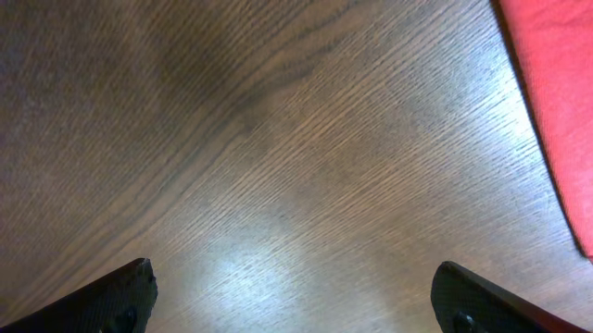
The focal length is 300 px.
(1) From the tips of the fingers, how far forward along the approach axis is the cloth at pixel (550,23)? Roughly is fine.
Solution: Close to 7 centimeters.
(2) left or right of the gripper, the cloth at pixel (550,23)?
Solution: I'm going with right.
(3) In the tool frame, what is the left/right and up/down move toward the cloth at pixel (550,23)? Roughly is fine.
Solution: Move the gripper 11 centimeters to the right and 7 centimeters up.
